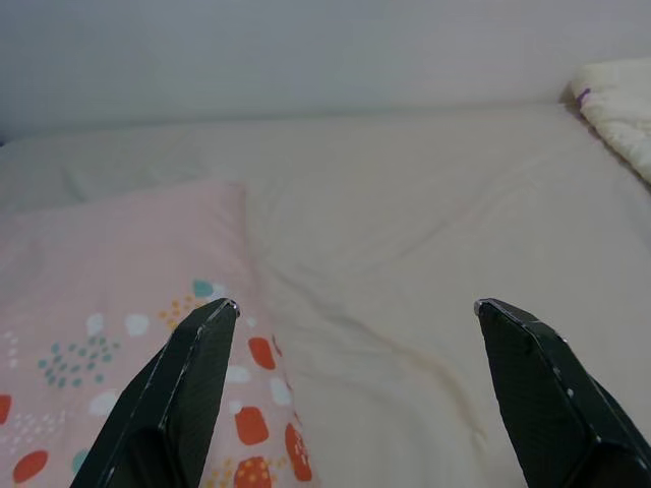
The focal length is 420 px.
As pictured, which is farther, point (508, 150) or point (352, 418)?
point (508, 150)

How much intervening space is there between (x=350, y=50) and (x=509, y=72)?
0.339m

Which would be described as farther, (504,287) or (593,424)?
(504,287)

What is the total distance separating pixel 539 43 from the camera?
84.0cm

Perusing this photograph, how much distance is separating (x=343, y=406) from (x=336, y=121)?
0.610 meters

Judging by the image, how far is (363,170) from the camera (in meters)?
0.765

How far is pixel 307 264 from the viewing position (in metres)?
0.590

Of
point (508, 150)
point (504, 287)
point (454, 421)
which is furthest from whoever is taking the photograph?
point (508, 150)

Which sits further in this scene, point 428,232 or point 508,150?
point 508,150

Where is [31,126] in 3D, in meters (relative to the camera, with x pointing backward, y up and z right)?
(-0.898, 0.253, -0.641)

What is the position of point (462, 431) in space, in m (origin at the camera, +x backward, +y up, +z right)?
(-0.421, -0.191, 0.137)

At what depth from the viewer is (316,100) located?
0.889 metres

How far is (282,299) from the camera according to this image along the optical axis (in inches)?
21.55

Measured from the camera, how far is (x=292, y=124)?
0.871 metres

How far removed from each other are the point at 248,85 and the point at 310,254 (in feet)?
1.484

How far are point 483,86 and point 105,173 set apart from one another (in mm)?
788

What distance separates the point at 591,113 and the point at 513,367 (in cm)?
93.1

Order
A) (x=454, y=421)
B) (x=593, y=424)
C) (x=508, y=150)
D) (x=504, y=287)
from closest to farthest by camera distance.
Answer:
(x=593, y=424) → (x=454, y=421) → (x=504, y=287) → (x=508, y=150)

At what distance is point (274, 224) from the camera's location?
0.656 metres

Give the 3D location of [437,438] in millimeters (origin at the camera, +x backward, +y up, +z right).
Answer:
(-418, -196, 111)

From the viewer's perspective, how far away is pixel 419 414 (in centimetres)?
43.6

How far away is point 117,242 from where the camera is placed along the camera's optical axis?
1.474ft

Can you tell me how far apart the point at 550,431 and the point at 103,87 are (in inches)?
38.91
